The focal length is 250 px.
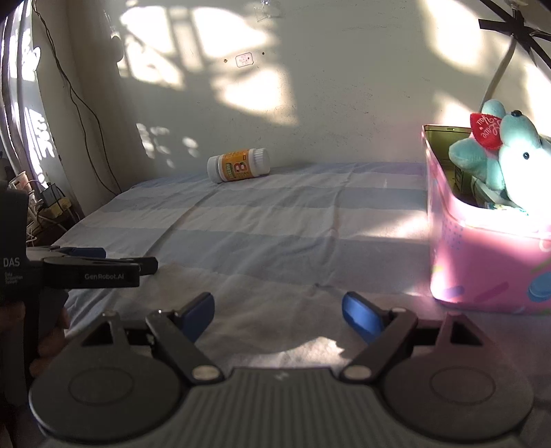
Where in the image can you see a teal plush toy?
[499, 155]

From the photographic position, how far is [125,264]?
0.615ft

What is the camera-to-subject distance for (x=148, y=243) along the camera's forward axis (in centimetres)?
31.3

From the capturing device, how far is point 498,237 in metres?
0.101

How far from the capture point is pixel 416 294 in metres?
0.160

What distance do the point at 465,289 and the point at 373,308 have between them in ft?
0.251

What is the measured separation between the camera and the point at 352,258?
0.208 metres

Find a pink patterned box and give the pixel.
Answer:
(488,255)

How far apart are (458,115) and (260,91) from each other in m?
0.354

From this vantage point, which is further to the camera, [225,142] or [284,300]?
[225,142]

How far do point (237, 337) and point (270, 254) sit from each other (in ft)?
0.303

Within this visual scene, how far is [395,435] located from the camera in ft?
0.112

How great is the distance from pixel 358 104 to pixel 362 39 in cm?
11.8

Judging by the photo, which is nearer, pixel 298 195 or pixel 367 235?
pixel 367 235

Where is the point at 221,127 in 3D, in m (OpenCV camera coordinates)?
(-0.126, -0.228, 0.491)

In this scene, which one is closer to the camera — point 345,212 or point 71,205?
point 345,212

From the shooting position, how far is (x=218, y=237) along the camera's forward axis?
285mm

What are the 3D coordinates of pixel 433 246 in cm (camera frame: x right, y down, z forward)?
(11.8, 0.8, 17.5)

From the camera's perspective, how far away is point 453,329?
0.072 meters
